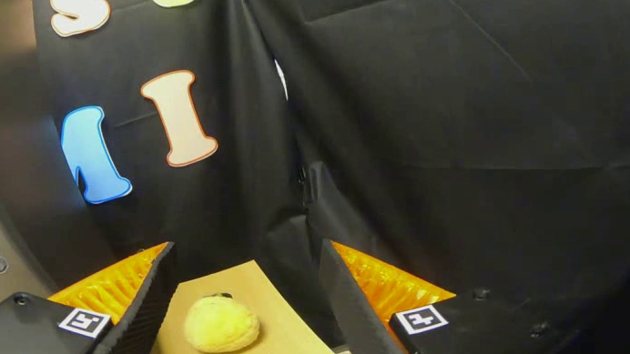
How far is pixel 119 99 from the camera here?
2.124ft

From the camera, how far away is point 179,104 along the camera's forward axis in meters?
0.753

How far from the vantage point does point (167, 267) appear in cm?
12.5

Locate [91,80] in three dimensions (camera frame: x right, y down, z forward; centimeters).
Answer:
(-60.6, -28.2, 58.2)

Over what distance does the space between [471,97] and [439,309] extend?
0.476m

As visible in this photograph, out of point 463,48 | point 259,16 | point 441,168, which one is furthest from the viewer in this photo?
point 259,16

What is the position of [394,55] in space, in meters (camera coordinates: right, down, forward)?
(0.169, -0.258, 0.516)

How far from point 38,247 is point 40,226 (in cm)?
4.0

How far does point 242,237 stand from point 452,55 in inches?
34.59

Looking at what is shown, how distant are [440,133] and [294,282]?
772 mm

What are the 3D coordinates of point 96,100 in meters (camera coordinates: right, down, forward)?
(-0.593, -0.218, 0.604)

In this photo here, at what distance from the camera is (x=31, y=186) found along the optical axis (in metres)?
0.258

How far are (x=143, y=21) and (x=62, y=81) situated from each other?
32.5 centimetres

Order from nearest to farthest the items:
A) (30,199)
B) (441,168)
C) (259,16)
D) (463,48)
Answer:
(30,199) → (463,48) → (441,168) → (259,16)

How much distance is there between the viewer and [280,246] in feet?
3.248

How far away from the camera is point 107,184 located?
65.1 centimetres

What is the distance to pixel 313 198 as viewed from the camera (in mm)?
897

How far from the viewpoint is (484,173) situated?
1.586 ft

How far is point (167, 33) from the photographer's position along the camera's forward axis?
2.251ft

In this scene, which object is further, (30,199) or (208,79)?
(208,79)

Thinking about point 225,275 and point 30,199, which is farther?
point 225,275

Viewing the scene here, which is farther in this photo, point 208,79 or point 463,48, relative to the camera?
point 208,79

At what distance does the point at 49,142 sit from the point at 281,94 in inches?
25.23
